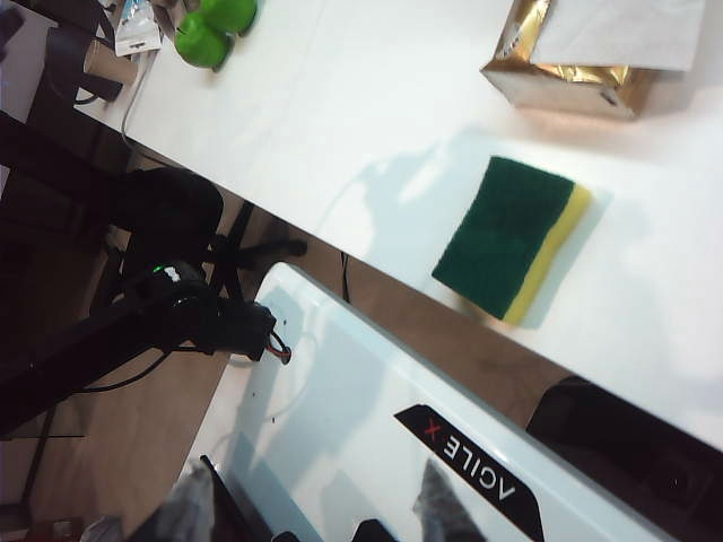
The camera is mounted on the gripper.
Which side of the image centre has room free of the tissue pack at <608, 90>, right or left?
left
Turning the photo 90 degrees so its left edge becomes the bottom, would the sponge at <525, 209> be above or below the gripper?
above
